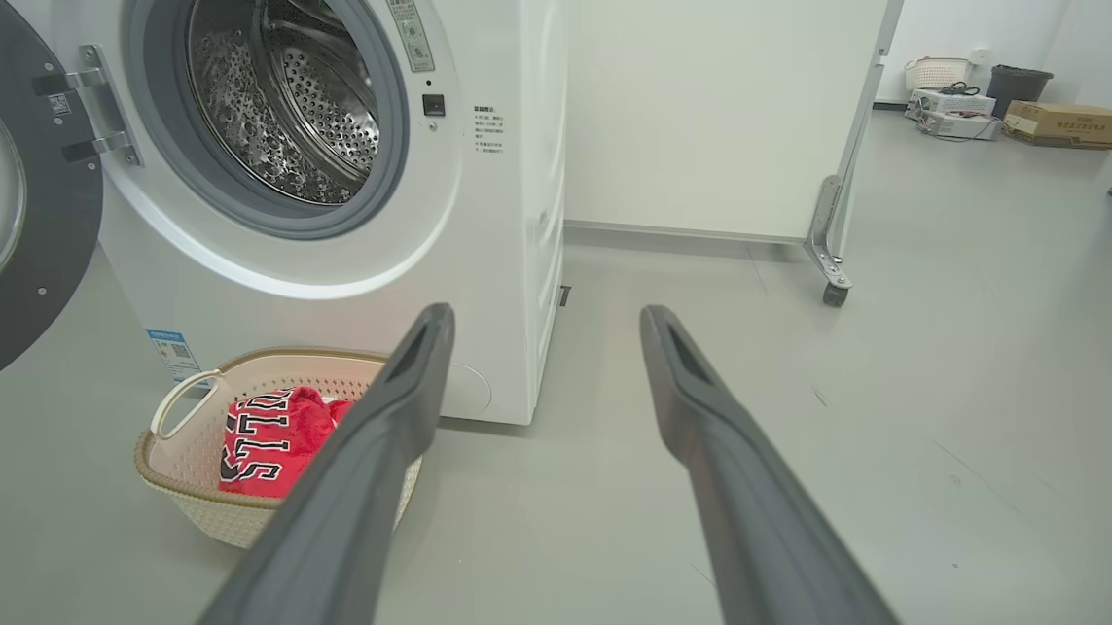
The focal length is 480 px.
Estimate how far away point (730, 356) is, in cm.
88.4
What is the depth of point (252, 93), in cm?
83.8
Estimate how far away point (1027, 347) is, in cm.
88.2
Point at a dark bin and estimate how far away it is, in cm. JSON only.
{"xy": [1019, 86], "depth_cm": 238.1}
